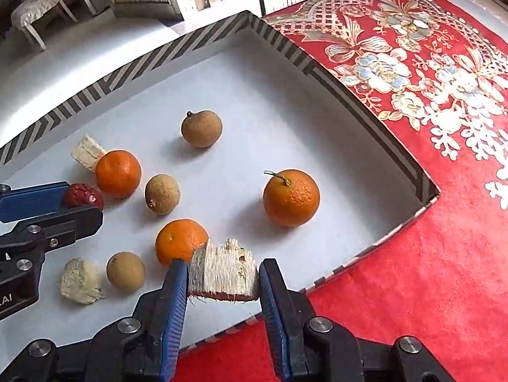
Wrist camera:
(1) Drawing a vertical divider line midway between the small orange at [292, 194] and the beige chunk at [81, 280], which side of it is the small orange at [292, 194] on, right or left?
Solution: right
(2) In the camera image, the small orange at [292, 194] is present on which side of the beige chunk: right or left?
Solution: right
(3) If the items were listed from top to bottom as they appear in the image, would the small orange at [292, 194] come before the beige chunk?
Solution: yes
